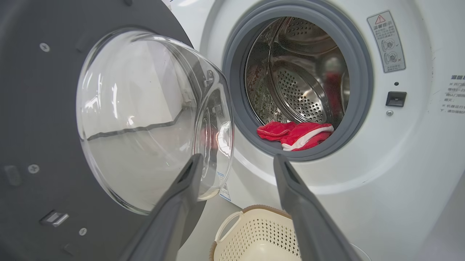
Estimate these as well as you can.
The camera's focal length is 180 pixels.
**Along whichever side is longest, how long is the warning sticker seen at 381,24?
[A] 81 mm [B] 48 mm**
A

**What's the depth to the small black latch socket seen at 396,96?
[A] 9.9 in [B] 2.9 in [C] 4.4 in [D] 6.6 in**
A

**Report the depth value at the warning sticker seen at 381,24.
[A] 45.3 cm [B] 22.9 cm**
B

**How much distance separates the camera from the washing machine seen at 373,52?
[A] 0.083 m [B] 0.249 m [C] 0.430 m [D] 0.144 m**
B

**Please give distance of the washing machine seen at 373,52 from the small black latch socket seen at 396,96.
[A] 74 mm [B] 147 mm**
A

